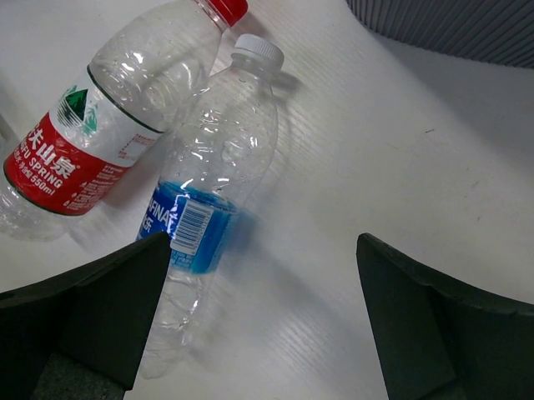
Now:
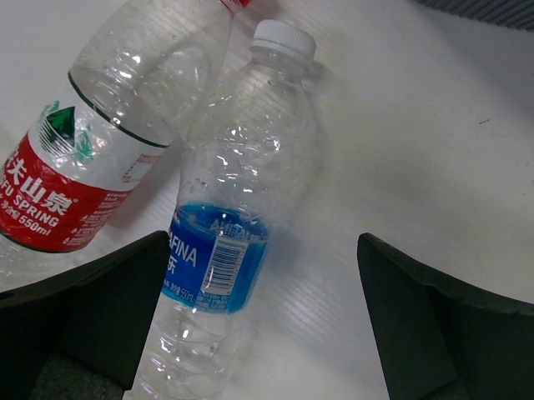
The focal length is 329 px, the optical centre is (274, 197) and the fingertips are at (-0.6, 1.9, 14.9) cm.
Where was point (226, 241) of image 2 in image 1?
[194, 205]
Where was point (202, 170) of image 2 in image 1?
[185, 154]
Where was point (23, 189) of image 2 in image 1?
[38, 153]
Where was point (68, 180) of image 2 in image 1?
[74, 149]
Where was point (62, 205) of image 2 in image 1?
[67, 169]
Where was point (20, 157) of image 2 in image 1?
[40, 128]
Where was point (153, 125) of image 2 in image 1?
[148, 109]
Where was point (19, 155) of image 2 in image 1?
[40, 126]
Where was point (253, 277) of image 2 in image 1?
[217, 244]
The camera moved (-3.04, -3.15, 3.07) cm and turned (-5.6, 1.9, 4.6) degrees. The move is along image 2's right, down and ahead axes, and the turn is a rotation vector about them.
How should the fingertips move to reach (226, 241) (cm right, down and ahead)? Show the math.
In image 1: (194, 205)
Lens distortion: small
Corrected for the turn = (194, 205) rotated by (5.6, -1.9, -4.6) degrees = (182, 180)
Parallax in y = 180 − 241 = -61 px
Pixels from centre = 180 − 197 = -17 px
Depth = (focal length × move down − pixels from centre × move ahead) ÷ parallax = (329 × (-3.15) − (-17) × 3.07) ÷ (-61) = (-1036.35 − (-52.19)) ÷ (-61) = -984.16 ÷ (-61) = 16.1 cm
Right of the camera = (x − centre x) × depth ÷ focal length = (226 − 274) × 16.1 ÷ 329 = -2.3 cm
Down from the camera = (y − centre y) × depth ÷ focal length = (241 − 197) × 16.1 ÷ 329 = 2.2 cm
From the fingertips = (right, down, depth) − fingertips = (-2.3, 2.2, 16.1) − (-0.6, 1.9, 14.9) = (-1.7, 0.3, 1.2) cm
Would the fingertips close on that exact spot? maybe
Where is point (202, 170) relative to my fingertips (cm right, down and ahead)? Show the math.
In image 1: (185, 154)
Lens distortion: small
Corrected for the turn = (185, 154) rotated by (5.6, -1.9, -4.6) degrees = (167, 128)
Parallax in y = 128 − 170 = -42 px
Pixels from centre = 128 − 197 = -69 px
Depth = (focal length × move down − pixels from centre × move ahead) ÷ parallax = (329 × (-3.15) − (-69) × 3.07) ÷ (-42) = (-1036.35 − (-211.83)) ÷ (-42) = -824.52 ÷ (-42) = 19.6 cm
Right of the camera = (x − centre x) × depth ÷ focal length = (202 − 274) × 19.6 ÷ 329 = -4.3 cm
Down from the camera = (y − centre y) × depth ÷ focal length = (170 − 197) × 19.6 ÷ 329 = -1.6 cm
From the fingertips = (right, down, depth) − fingertips = (-4.3, -1.6, 19.6) − (-0.6, 1.9, 14.9) = (-3.7, -3.5, 4.7) cm
Would the fingertips close on that exact spot? no
